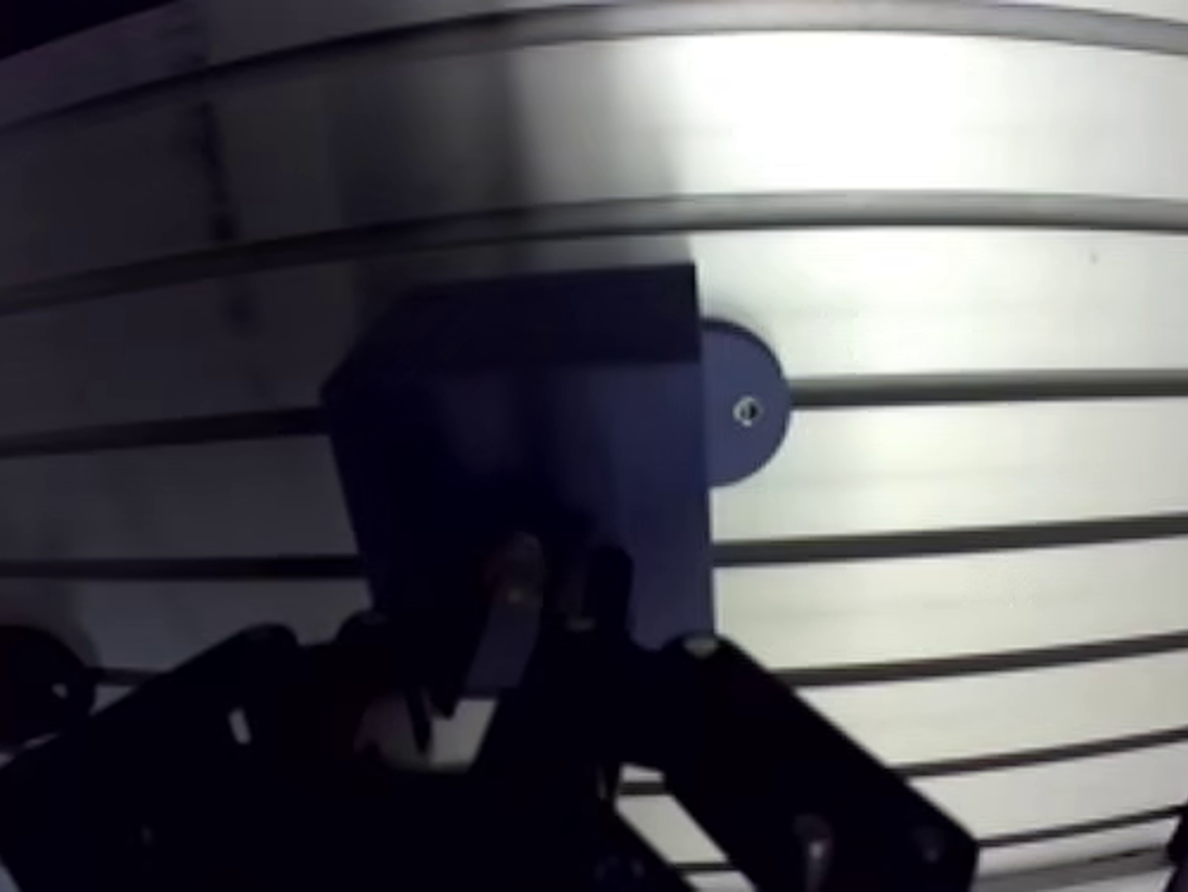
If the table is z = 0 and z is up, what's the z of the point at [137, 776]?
15.0 cm
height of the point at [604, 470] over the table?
6.8 cm
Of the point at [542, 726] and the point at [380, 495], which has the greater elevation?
the point at [542, 726]
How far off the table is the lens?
22.3 cm
